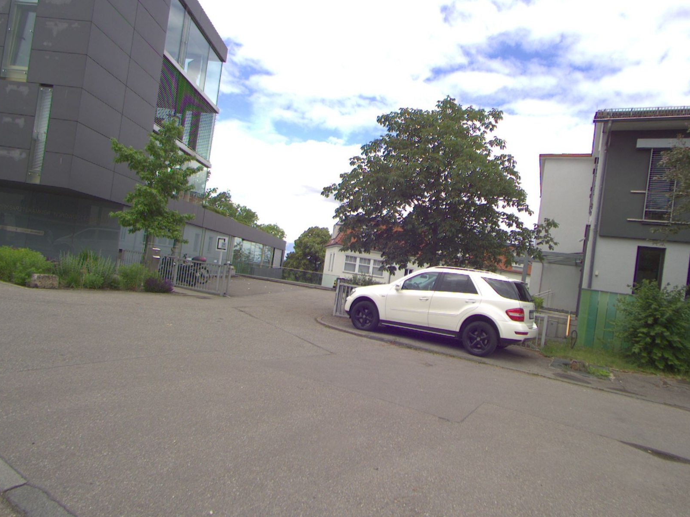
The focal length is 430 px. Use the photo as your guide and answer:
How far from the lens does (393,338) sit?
9508 millimetres

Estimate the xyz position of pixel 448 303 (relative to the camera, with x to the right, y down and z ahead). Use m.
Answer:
(2.33, 0.96, 9.38)

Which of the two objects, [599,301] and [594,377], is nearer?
[594,377]

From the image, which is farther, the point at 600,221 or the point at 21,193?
the point at 21,193

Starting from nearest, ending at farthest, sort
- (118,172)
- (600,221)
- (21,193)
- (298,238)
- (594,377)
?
(594,377)
(600,221)
(118,172)
(21,193)
(298,238)

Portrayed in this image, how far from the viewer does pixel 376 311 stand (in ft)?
34.0

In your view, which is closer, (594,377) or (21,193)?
(594,377)

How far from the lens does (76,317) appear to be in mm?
7510

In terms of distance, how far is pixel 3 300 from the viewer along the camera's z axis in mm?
8222

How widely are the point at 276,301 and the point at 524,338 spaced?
10572 mm

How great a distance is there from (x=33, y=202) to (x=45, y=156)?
4.68 m

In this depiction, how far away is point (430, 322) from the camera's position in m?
9.57

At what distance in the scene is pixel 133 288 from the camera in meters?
13.1

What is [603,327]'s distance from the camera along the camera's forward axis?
39.7 feet

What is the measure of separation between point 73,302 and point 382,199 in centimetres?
840

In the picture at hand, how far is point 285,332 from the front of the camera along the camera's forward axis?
362 inches

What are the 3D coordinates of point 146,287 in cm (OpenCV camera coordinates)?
(-610, 86, 1352)

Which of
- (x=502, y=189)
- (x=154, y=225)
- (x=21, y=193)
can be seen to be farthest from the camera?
(x=21, y=193)

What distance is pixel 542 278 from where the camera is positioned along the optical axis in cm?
2357

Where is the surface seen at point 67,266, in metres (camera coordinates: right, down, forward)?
(-8.14, 0.23, 13.04)

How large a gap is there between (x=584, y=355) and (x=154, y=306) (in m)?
10.6

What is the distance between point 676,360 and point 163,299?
42.8 feet

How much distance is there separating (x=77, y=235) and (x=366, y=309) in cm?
1363
